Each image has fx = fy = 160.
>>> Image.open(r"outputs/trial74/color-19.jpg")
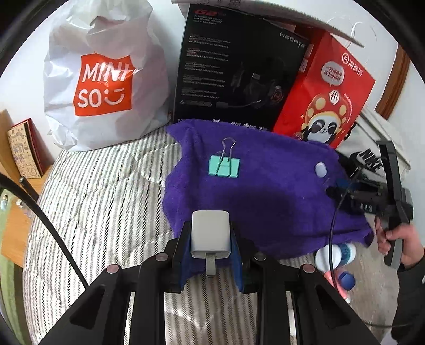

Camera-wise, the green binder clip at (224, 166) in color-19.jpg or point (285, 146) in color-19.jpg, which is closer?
The green binder clip at (224, 166) in color-19.jpg.
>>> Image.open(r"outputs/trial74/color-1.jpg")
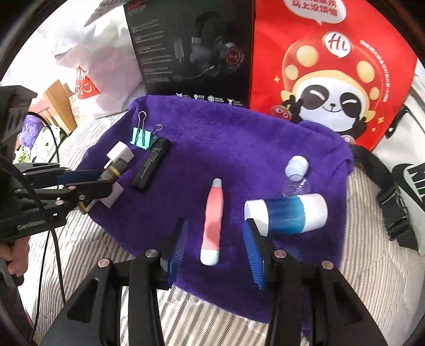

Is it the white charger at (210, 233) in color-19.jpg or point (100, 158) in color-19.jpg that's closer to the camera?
The white charger at (210, 233) in color-19.jpg.
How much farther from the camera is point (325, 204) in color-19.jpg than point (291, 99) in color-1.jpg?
5.9 centimetres.
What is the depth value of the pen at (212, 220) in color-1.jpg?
About 15.0 centimetres.
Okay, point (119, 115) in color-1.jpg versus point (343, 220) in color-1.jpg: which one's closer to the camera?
Point (343, 220) in color-1.jpg.
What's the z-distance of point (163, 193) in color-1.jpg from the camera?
About 18.2 centimetres.
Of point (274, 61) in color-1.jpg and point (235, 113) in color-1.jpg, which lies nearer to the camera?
Point (274, 61) in color-1.jpg.
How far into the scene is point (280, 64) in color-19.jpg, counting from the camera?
About 20.4 centimetres.
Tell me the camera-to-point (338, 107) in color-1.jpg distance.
About 15.7 centimetres.
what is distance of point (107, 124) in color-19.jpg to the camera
About 18.7 centimetres.
